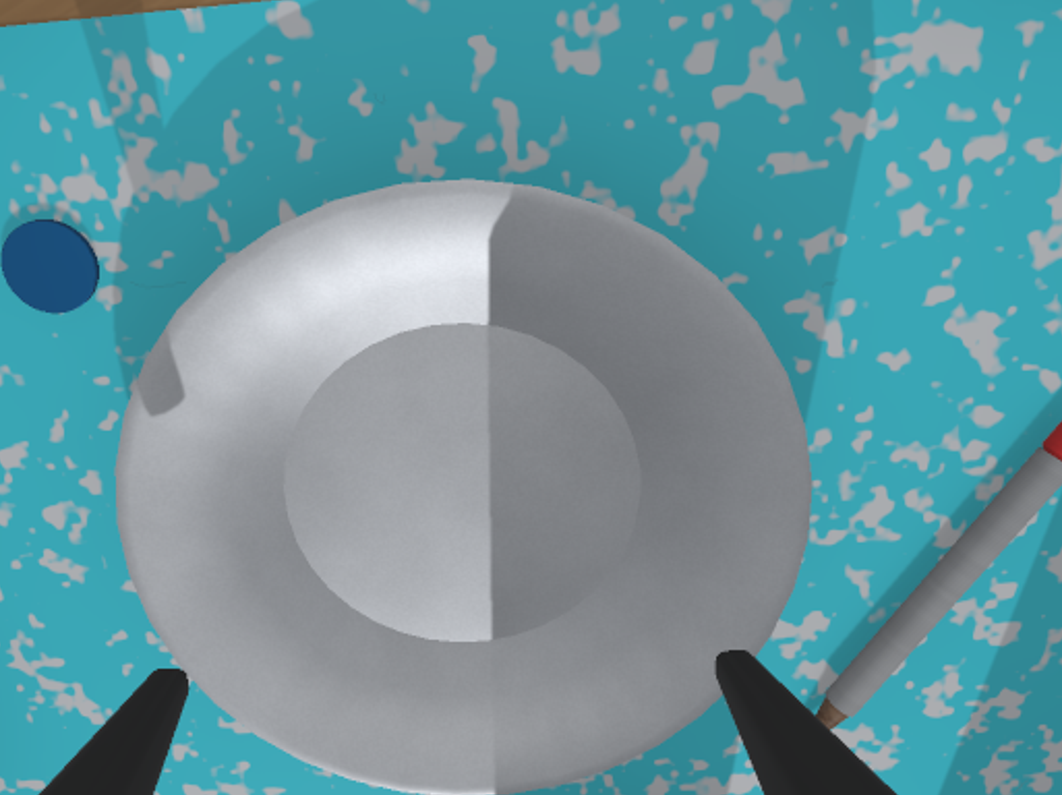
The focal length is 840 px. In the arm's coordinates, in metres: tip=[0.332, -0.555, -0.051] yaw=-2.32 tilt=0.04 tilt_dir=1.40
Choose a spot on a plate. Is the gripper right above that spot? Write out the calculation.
Plate: at (462, 487)
Where the gripper would land: (455, 561)
Error right in the picture ≈ 0.002 m
Error up in the picture ≈ 0.020 m
Picture right, in the arm's axes = (cos(yaw), sin(yaw)) = (cos(-2.32), sin(-2.32)) = (-0.681, -0.732)
Picture up, in the arm's axes = (-sin(yaw), cos(yaw)) = (0.732, -0.681)
Move = error right × picture right + error up × picture up = 0.002 × (-0.681, -0.732) + 0.020 × (0.732, -0.681) = (0.013, -0.015) m
New position = tip + move = (0.332, -0.555) + (0.013, -0.015) = (0.345, -0.570) m
Distance to move = √(0.013² + (-0.015)²) = 0.01985 m
Lined up (within 0.02 m)? 0.01985 < 0.02, so yes
